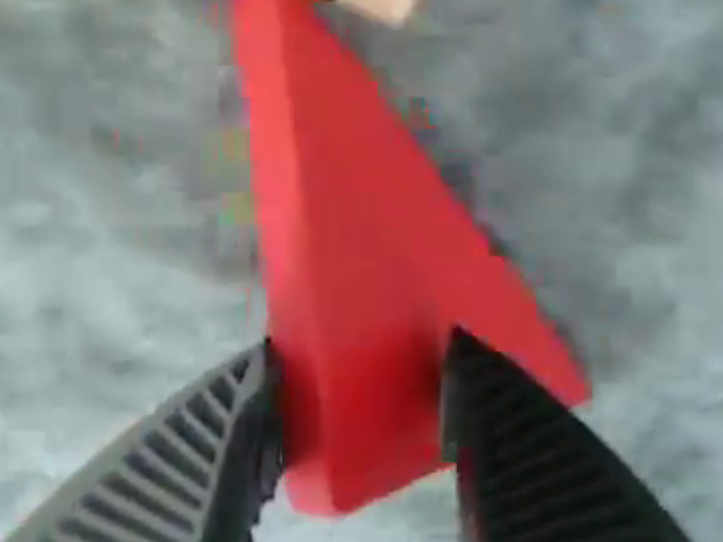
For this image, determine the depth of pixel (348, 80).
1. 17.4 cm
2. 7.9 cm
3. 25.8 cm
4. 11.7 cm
4
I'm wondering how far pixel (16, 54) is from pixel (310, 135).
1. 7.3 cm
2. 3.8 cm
2
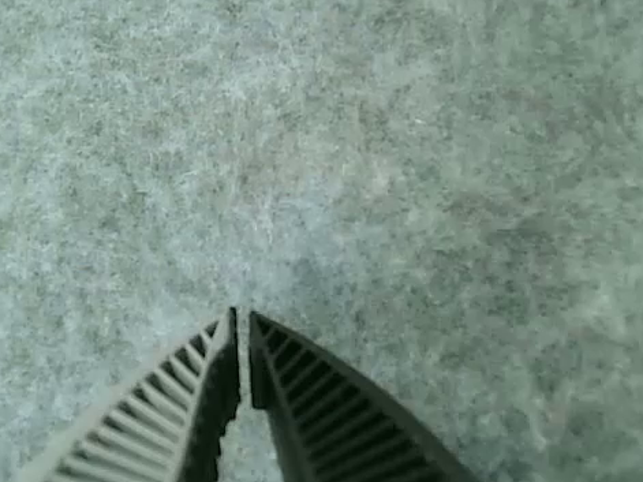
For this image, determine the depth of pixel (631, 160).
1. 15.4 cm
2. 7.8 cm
1
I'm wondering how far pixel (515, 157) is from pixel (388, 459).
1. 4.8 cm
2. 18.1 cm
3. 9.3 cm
3
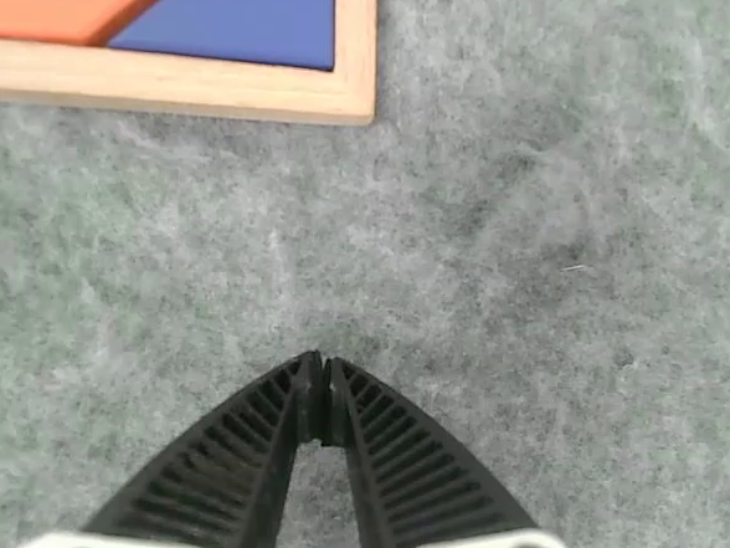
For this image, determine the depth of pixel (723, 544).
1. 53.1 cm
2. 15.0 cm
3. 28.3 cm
2
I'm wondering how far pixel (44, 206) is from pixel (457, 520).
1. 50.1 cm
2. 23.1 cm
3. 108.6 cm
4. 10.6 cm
4
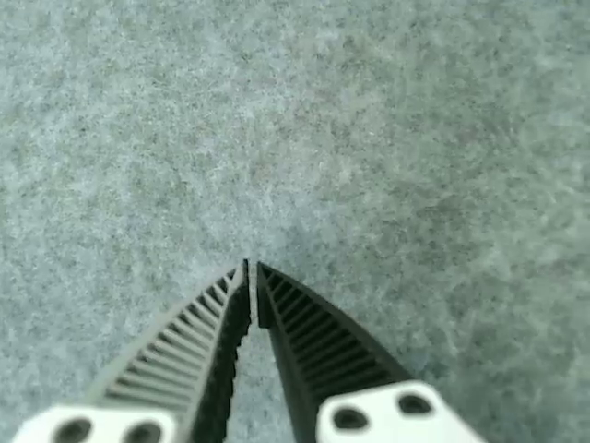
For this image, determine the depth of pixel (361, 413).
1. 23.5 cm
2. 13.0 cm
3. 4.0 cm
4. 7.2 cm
4
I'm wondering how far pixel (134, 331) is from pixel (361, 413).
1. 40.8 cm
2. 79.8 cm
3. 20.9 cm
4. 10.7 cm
4
